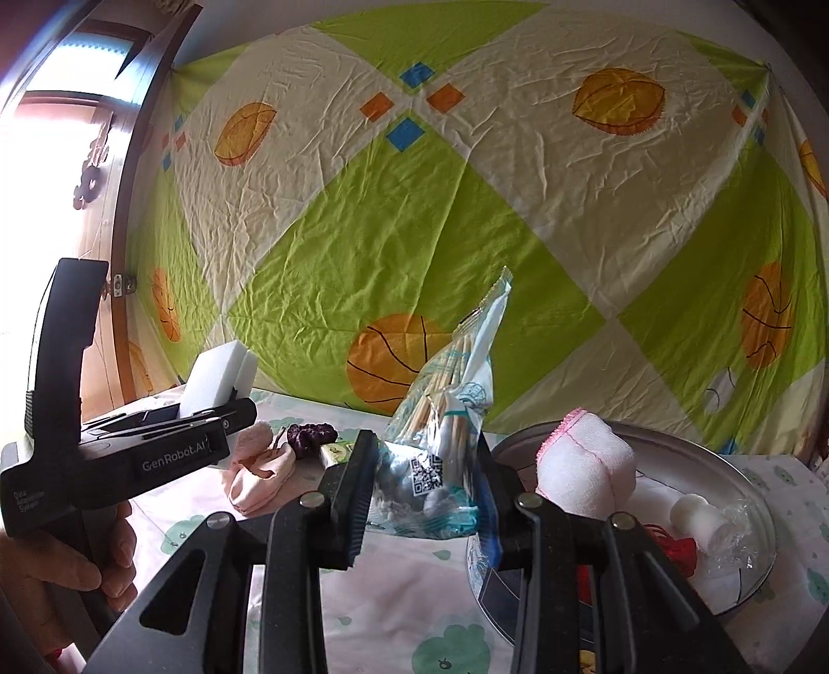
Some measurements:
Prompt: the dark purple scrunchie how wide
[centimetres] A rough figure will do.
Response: 4

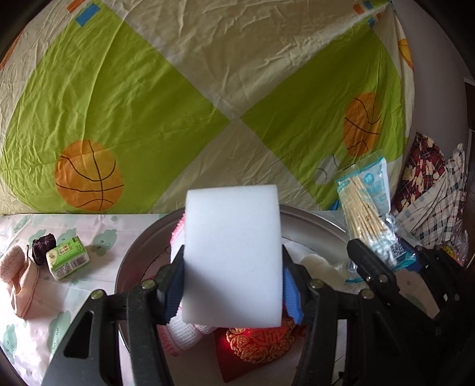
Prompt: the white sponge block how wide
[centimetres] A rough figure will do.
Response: 6

